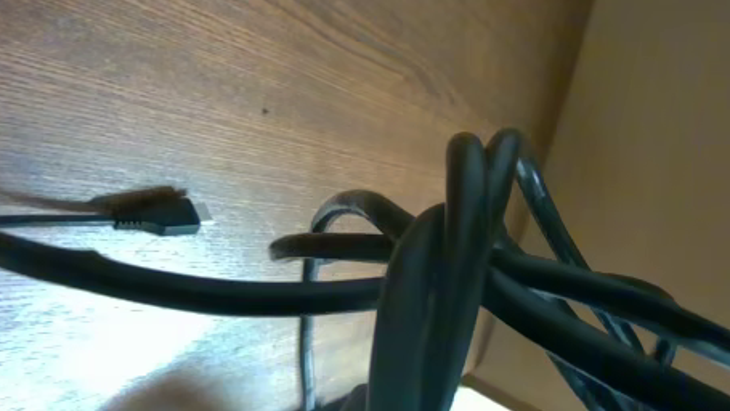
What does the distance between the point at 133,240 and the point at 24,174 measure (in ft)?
0.21

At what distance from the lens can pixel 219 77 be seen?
0.30 metres

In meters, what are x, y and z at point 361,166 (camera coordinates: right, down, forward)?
(-0.002, -0.032, 0.437)

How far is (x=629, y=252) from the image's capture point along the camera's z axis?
76.2 centimetres

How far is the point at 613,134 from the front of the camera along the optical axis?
0.79 m

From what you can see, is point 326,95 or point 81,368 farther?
point 326,95

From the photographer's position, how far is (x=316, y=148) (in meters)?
0.39

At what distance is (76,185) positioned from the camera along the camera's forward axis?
0.26 m

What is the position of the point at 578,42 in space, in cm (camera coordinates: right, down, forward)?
(33.5, -25.5, 80.3)

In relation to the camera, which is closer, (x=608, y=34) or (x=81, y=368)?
(x=81, y=368)

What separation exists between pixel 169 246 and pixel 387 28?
0.23 metres

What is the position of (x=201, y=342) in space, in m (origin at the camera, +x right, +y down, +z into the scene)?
(-0.108, 0.091, 0.351)

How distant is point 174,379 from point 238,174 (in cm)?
13.9

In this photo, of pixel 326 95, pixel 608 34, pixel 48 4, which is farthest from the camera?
pixel 608 34

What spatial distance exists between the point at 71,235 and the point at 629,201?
744 mm

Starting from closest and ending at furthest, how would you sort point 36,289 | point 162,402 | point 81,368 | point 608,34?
1. point 36,289
2. point 81,368
3. point 162,402
4. point 608,34

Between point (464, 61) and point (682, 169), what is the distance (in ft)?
1.40

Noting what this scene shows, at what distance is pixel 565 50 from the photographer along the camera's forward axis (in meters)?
0.76

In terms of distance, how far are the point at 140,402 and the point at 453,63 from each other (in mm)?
388

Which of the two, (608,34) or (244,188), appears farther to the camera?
(608,34)

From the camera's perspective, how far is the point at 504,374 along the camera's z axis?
0.86 m

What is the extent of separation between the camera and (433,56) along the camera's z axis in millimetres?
478

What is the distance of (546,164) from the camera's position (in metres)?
0.84
